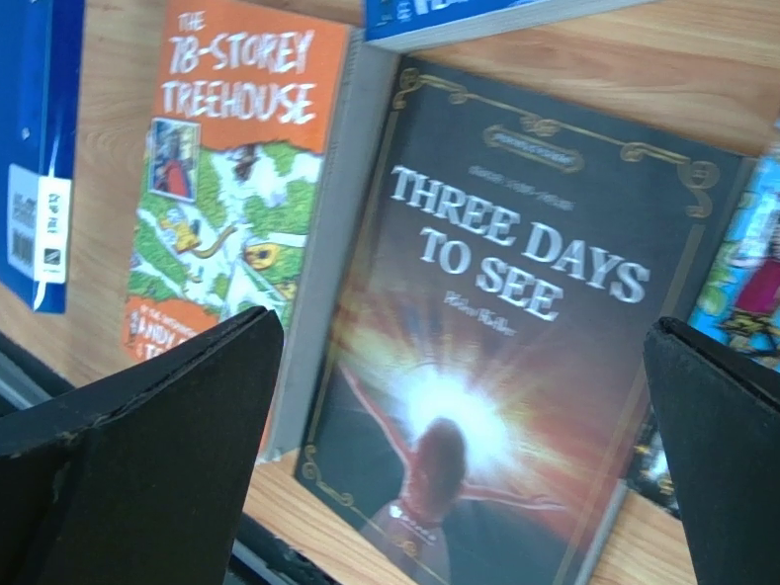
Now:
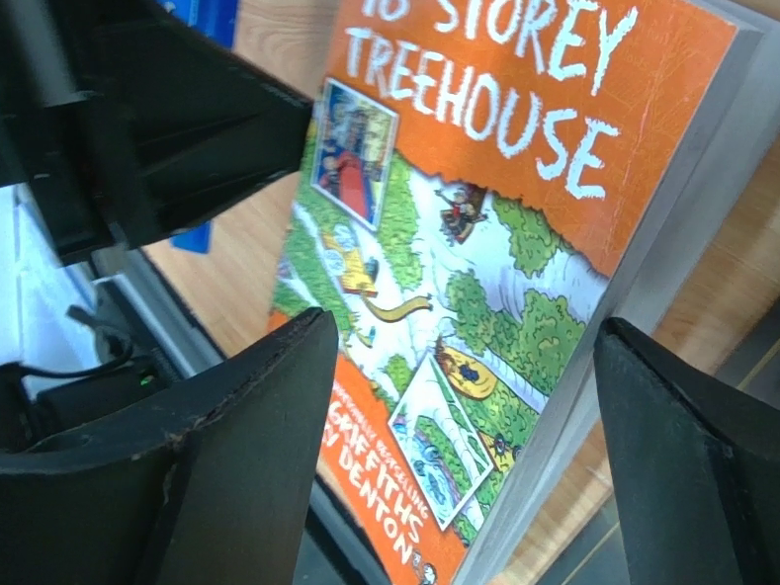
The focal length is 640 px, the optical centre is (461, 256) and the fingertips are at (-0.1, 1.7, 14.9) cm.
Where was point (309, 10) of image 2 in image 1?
[125, 112]
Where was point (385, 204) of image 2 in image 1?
[198, 181]
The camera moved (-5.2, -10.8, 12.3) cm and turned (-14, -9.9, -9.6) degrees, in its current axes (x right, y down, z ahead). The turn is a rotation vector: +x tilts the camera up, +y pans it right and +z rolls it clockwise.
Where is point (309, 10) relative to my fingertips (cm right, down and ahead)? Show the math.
In image 1: (125, 112)
Lens distortion: small
Without the rotation = (125, 112) rotated by (14, 9.9, 9.6) degrees = (272, -96)
Disparity in y = -96 - 10 = -106 px
Pixels from centre = -96 - 256 = -352 px
Depth = (focal length * move down - pixels from centre * move ahead) / disparity = (640 * (-10.8) - (-352) * 12.3) / (-106) = (-6912 - (-4329.6)) / (-106) = -2582.4 / (-106) = 24.4 cm
Right of the camera = (x - centre x) * depth / focal length = (309 - 461) * 24.4 / 640 = -5.8 cm
Down from the camera = (y - centre y) * depth / focal length = (10 - 256) * 24.4 / 640 = -9.4 cm
From the fingertips = (right, down, depth) - fingertips = (-5.8, -9.4, 24.4) - (-0.1, 1.7, 14.9) = (-5.7, -11.1, 9.5) cm
Between the fingers? no
